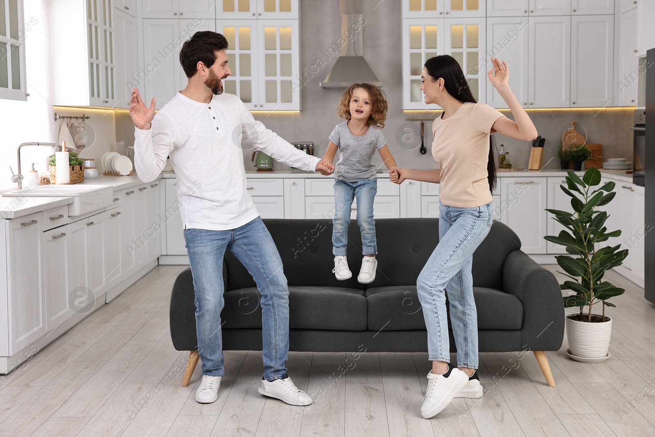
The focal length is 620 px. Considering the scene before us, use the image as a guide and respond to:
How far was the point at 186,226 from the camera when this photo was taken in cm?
271

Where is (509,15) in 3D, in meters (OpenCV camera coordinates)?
(1.71, -1.91, 5.86)

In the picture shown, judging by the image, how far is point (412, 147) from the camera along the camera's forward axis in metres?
6.50

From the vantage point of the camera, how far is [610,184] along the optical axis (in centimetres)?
307

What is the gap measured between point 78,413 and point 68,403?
0.48ft

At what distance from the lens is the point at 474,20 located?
5.88 meters

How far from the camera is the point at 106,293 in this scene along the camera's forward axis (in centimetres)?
463

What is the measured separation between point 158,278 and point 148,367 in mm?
2279

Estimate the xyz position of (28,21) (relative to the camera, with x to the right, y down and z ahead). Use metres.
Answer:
(-2.25, -1.48, 4.67)

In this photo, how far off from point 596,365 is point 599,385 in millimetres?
287

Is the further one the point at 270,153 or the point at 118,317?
the point at 118,317

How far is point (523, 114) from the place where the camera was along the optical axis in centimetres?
237

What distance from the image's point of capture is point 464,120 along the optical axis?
8.29ft

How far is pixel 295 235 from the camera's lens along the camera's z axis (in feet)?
11.5

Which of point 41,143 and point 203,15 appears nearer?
point 41,143

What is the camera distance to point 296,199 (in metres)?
5.89

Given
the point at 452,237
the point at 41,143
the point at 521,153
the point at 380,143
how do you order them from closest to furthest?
the point at 452,237 < the point at 380,143 < the point at 41,143 < the point at 521,153

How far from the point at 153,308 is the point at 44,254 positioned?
1142 mm

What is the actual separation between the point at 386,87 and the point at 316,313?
13.0 ft

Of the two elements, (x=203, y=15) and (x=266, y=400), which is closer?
(x=266, y=400)

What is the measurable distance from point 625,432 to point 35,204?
308cm

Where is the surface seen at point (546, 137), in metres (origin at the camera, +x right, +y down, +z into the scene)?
(2.23, -0.82, 6.34)

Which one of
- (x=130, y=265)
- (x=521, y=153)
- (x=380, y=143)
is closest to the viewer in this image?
(x=380, y=143)
